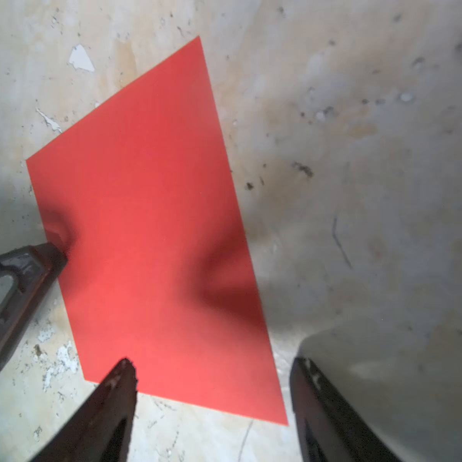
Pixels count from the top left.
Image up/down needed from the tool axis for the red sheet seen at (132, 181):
up
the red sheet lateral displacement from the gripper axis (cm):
left 3.7
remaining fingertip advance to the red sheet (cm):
5.7
